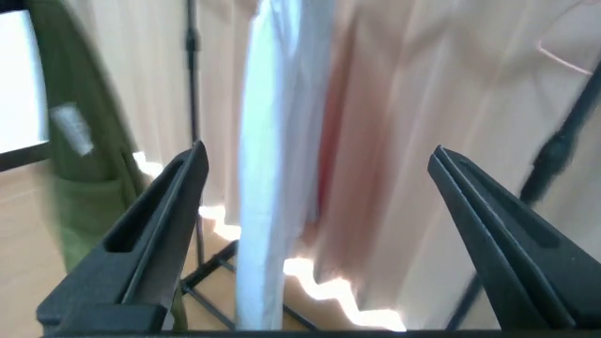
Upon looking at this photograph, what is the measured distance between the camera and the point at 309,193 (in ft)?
3.009

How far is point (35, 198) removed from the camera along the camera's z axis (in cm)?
128.9

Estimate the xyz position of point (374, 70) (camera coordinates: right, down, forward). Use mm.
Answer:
(164, -217, 661)

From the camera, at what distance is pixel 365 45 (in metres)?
0.646

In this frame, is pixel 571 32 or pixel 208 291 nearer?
pixel 571 32

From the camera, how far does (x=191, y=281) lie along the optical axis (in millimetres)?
1025

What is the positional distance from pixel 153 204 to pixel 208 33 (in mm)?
840

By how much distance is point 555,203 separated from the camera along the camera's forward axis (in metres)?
0.600

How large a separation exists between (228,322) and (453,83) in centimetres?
89.4

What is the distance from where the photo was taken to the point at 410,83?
63.5 centimetres

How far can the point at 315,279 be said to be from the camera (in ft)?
3.551

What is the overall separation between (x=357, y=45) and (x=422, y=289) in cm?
69.2

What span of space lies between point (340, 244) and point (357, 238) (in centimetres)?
7.1

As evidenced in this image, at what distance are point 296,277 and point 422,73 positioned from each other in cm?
79.8

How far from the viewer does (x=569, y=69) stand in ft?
1.621

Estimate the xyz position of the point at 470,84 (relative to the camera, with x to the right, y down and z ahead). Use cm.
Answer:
(32.9, -16.6, 57.9)

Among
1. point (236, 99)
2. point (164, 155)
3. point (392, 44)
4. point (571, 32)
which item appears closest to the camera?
point (571, 32)

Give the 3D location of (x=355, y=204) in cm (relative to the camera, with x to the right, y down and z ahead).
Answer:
(16.1, 9.6, 86.4)

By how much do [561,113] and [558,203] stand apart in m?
0.188

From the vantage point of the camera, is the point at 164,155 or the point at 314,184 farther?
the point at 164,155

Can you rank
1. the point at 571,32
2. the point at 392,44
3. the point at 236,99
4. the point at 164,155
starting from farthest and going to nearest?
the point at 164,155, the point at 236,99, the point at 392,44, the point at 571,32

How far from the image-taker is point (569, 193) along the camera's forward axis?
0.580 metres

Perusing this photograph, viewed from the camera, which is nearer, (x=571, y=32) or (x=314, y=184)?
(x=571, y=32)
